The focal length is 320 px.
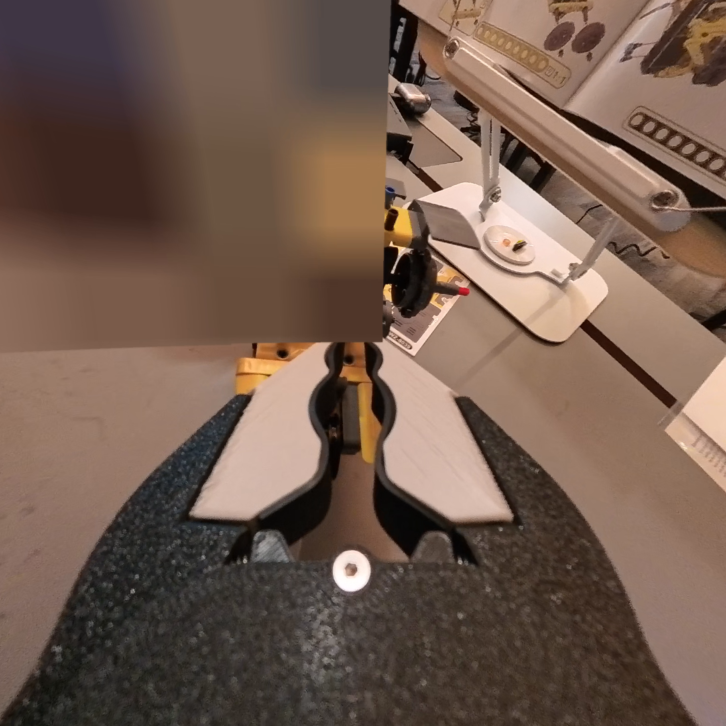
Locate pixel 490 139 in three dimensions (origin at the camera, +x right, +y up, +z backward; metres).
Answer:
(0.124, 0.219, -0.320)

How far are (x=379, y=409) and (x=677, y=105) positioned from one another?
9.44 inches

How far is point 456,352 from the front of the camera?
0.280 meters

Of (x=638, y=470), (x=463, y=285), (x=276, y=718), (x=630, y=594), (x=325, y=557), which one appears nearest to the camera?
(x=276, y=718)

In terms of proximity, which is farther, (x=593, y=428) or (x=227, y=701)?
(x=593, y=428)

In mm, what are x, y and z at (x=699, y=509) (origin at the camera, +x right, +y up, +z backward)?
(261, -114, -255)

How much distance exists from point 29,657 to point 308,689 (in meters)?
0.180

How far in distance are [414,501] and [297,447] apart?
0.030m

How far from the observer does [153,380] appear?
20.3 cm

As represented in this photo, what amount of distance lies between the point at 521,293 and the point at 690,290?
2.477m

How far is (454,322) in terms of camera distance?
0.982 feet

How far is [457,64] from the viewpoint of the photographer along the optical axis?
24.6cm

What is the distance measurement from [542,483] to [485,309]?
0.272 meters

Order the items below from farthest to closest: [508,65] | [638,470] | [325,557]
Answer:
[638,470]
[508,65]
[325,557]

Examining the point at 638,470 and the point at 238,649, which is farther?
the point at 638,470

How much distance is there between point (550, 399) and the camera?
27.8 centimetres

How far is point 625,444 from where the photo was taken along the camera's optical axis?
10.68 inches

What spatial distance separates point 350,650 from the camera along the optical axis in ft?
0.142

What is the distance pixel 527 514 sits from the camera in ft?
0.213

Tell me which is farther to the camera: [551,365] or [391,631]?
[551,365]

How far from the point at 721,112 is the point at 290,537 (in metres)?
0.282

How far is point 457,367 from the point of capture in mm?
272

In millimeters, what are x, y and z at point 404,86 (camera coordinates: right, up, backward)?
(63, 429, -509)
